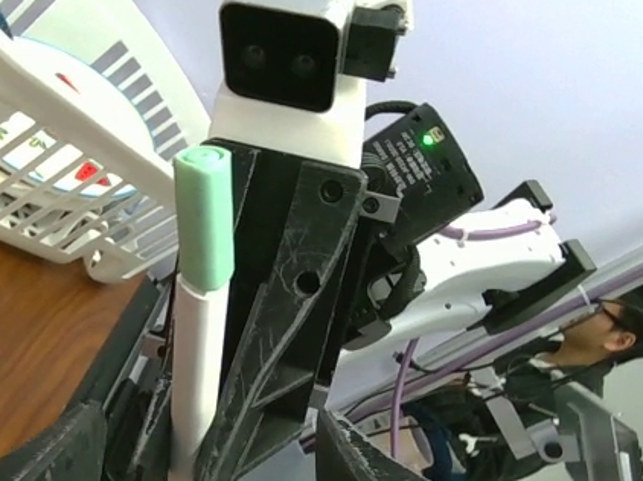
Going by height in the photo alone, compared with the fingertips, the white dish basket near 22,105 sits higher.
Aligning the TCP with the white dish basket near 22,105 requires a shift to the left.
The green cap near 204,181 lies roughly 60 mm from the fingertips.
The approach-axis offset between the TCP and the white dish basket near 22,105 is 258 mm.
